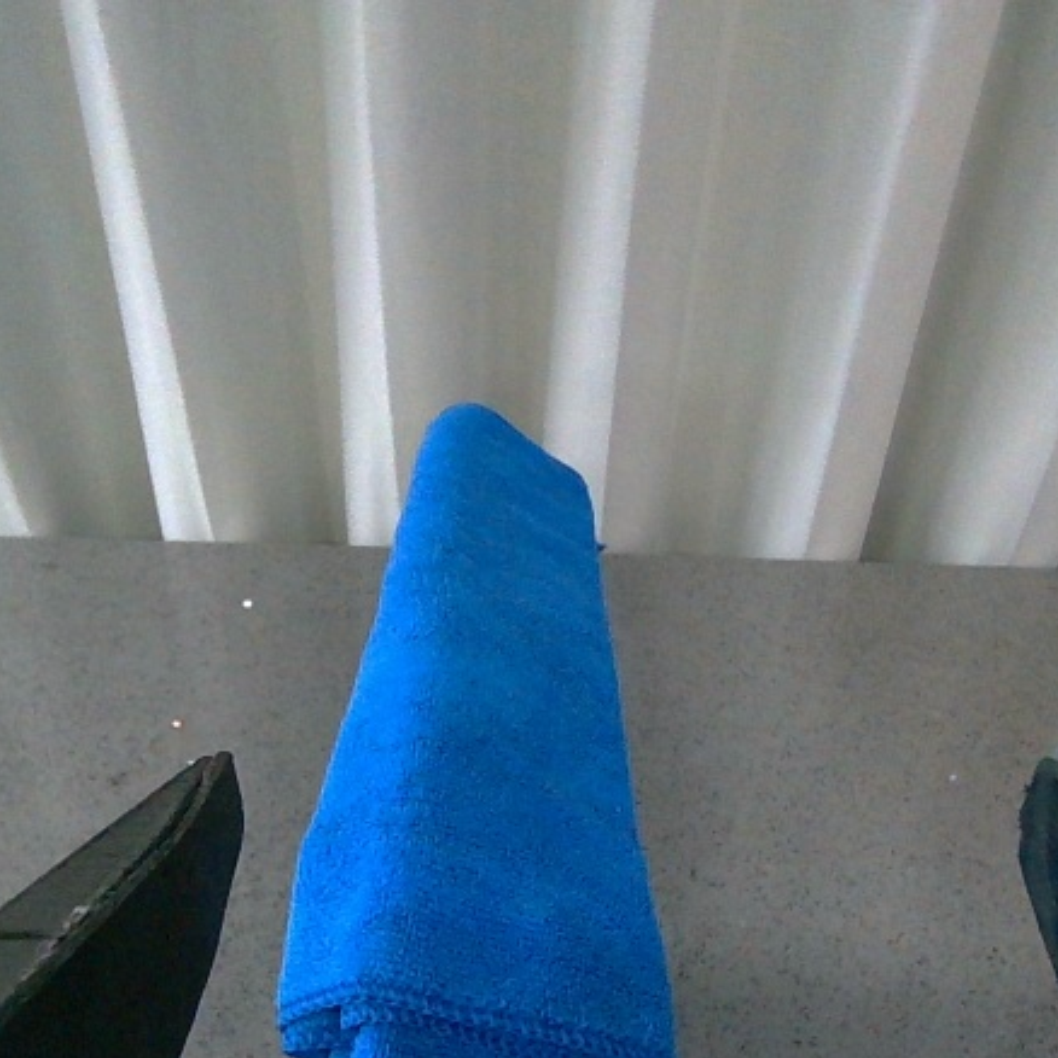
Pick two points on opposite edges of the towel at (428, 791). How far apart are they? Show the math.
Real size: about 10.6 cm
Edges: (317, 809), (627, 759)
Apparent size = sqrt((627 - 317)^2 + (809 - 759)^2) = 314 px
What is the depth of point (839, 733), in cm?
55.1
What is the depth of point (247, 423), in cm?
68.5
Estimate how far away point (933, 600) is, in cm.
68.9
